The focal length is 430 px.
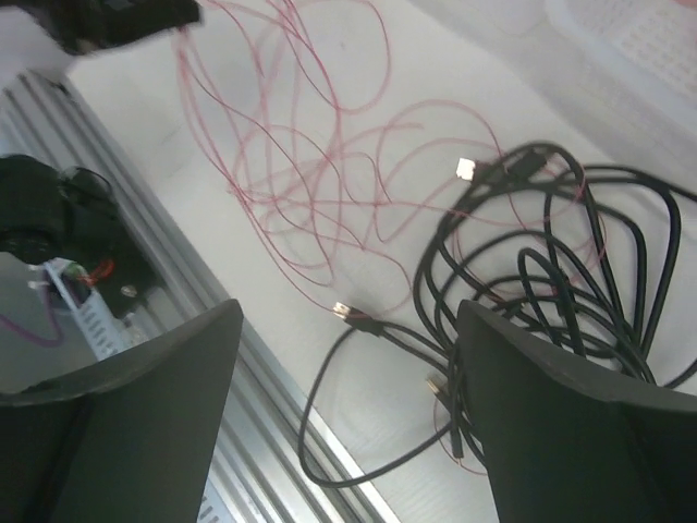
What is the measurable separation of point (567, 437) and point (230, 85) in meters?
0.51

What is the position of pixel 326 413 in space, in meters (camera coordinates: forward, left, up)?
(0.395, 0.022, -0.136)

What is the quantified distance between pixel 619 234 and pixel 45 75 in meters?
0.75

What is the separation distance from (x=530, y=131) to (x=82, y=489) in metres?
0.42

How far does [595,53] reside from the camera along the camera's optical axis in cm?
28.4

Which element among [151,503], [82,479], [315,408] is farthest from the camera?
[315,408]

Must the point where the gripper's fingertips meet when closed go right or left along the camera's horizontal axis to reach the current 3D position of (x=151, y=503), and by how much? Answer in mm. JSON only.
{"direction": "left", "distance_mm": 40}

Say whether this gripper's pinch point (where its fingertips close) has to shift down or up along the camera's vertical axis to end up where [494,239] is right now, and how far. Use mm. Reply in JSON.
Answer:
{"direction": "up", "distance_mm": 42}

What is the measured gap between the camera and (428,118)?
41.9cm

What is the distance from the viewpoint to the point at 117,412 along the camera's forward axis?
0.246ft

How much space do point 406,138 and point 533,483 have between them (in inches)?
14.70

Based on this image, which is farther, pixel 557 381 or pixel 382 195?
pixel 382 195

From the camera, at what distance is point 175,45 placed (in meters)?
0.53

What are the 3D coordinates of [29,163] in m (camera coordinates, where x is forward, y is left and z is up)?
(0.386, 0.294, 0.094)

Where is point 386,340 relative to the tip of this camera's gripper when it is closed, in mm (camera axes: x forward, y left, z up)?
(242, -35, -50)

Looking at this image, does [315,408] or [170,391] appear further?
[315,408]

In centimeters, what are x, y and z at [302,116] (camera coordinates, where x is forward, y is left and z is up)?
(45.9, 5.2, 16.3)

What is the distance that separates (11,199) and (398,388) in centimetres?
37.5

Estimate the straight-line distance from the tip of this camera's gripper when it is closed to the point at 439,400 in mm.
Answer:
249

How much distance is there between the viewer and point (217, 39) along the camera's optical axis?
20.15 inches

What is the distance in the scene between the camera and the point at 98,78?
556mm

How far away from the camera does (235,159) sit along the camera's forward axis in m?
0.47

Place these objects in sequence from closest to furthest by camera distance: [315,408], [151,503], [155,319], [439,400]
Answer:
[151,503]
[439,400]
[315,408]
[155,319]

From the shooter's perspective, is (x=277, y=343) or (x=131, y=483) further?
(x=277, y=343)

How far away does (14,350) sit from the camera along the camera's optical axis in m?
0.51

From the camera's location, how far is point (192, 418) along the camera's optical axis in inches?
4.31

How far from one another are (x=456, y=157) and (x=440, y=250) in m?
0.09
